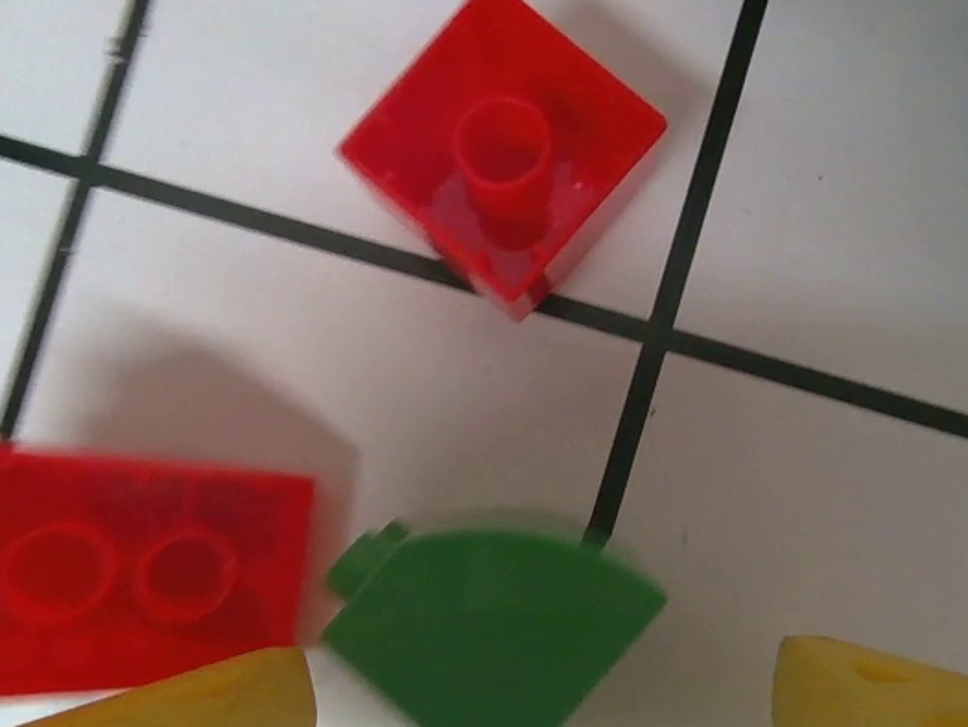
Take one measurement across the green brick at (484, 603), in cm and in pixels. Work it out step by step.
Physical size ~ 2.7 cm
Endpoints: (398, 708), (542, 534)
Size in pixels = sqrt((542 - 398)**2 + (708 - 534)**2) = 226 px
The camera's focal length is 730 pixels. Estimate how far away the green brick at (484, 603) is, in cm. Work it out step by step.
Distance from the camera = focal length * physical size / size in pixels = 730 * 2.7 / 226 = 8.7 cm
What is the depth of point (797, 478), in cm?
11.5
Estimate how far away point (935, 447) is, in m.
0.114
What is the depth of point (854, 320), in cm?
11.5
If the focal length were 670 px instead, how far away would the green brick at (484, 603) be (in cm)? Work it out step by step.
Distance from the camera = focal length * physical size / size in pixels = 670 * 2.7 / 226 = 8.0 cm
